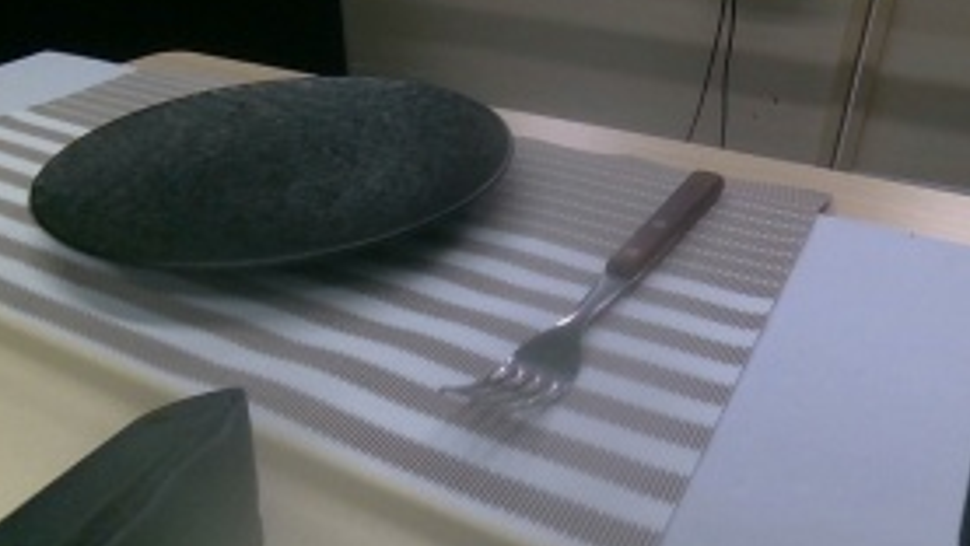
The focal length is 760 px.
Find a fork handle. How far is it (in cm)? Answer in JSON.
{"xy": [660, 236], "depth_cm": 30.6}
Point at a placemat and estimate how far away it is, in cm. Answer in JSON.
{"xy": [344, 334], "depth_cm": 26.9}
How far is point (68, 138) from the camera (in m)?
0.417
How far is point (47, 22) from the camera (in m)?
0.834
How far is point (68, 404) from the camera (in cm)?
23.5
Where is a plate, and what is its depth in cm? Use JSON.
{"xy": [267, 173], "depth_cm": 36.0}
